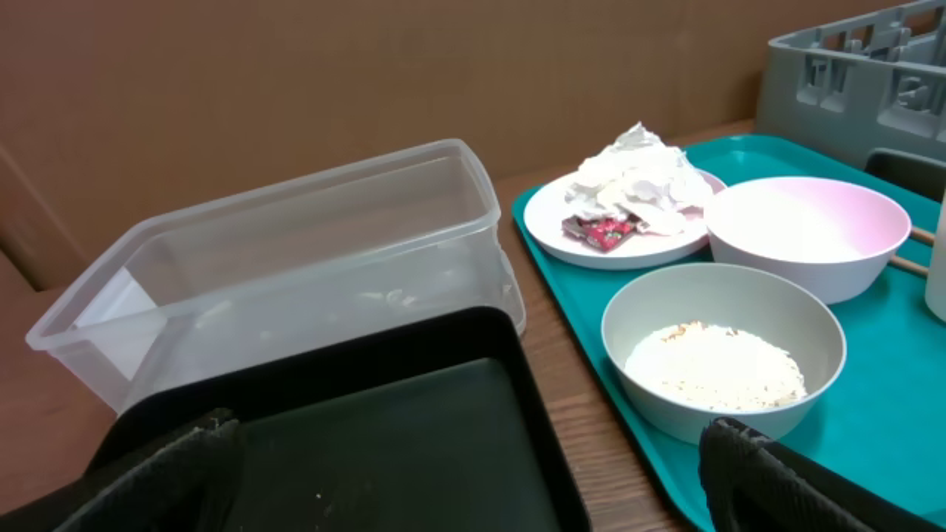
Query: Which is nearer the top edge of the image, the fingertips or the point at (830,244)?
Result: The point at (830,244) is closer to the top edge than the fingertips.
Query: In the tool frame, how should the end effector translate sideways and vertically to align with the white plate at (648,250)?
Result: In the tool frame, pointing the fingers straight at the white plate at (648,250) calls for a shift of 14.9 cm to the right and 9.6 cm down.
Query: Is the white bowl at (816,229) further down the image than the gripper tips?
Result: No.
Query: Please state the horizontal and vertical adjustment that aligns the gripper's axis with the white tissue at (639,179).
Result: You'd move 14.6 cm to the right and 4.5 cm down.
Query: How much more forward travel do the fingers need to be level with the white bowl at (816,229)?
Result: Around 26.4 cm forward.
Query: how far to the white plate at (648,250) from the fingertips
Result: 35.3 cm in a straight line.
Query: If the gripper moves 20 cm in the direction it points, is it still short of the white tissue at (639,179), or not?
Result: yes
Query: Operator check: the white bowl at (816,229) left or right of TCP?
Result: Right!
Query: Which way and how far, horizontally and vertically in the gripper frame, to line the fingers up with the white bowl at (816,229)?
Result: To line the gripper up with the white bowl at (816,229) in its own frame, it should move 25.8 cm to the right and 6.0 cm down.
